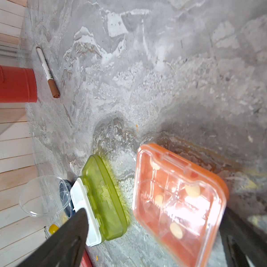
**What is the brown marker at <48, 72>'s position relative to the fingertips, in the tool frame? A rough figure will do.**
That's 22 cm to the left, 5 cm up and 25 cm forward.

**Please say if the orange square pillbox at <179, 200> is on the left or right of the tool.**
Going by the photo, right.

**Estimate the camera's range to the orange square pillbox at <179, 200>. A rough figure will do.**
10 cm or so.

